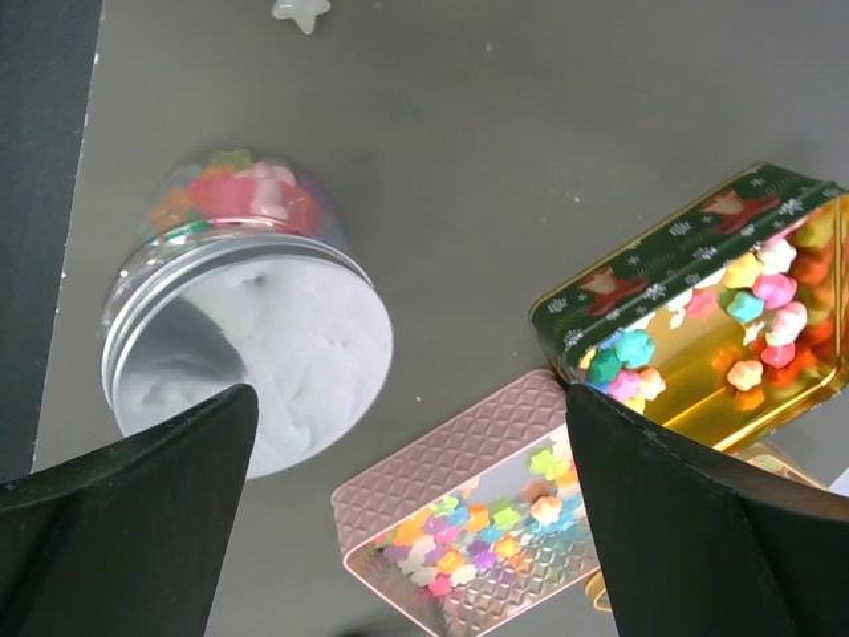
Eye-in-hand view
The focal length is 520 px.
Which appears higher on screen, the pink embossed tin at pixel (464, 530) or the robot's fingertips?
In the picture, the robot's fingertips appear higher than the pink embossed tin at pixel (464, 530).

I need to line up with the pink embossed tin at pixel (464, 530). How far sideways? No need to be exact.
Looks like 35 millimeters to the right.

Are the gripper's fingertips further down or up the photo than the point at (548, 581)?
The gripper's fingertips are further up in the photo.

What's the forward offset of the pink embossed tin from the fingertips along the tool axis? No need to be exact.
Close to 51 millimeters.

